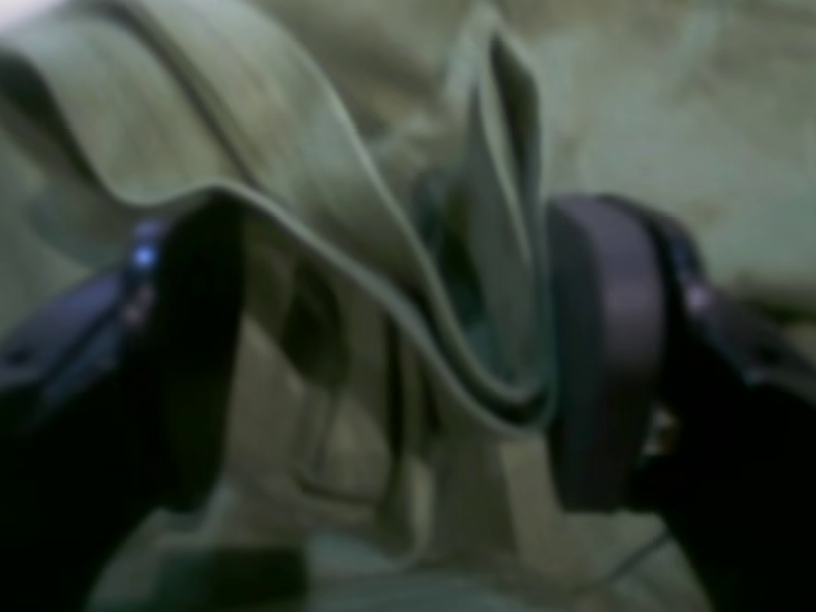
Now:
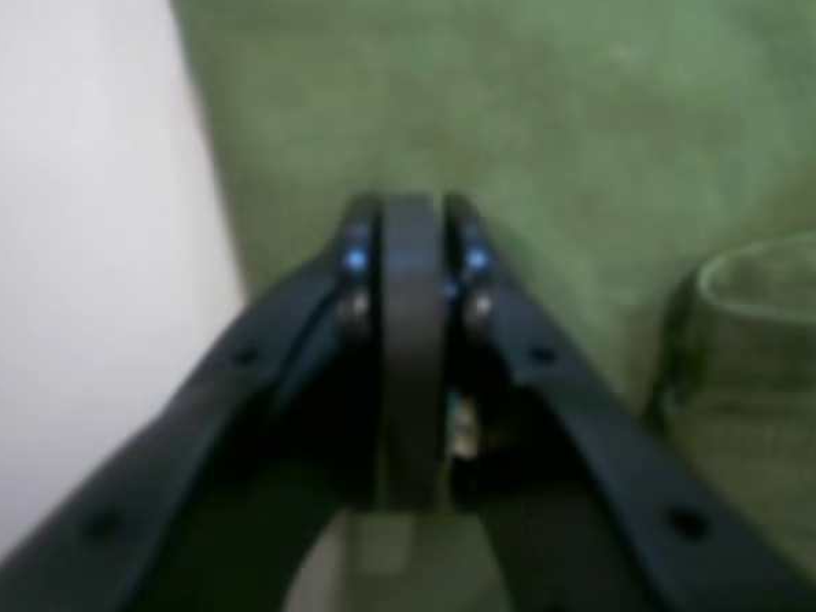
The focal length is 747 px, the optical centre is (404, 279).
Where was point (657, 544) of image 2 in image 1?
on the gripper
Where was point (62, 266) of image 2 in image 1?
out of view
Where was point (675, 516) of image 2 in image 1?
on the gripper
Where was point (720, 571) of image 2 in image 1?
on the gripper
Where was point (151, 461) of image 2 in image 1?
on the gripper
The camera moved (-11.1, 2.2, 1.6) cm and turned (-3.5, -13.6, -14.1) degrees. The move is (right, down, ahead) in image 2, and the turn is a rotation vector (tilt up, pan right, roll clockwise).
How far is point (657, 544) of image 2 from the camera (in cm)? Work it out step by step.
Match in image 1: it moves with the camera, so can't triangulate
Depth: about 6.0 cm
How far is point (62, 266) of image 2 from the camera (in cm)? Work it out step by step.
Match in image 1: out of view, so can't triangulate
Depth: about 14.8 cm
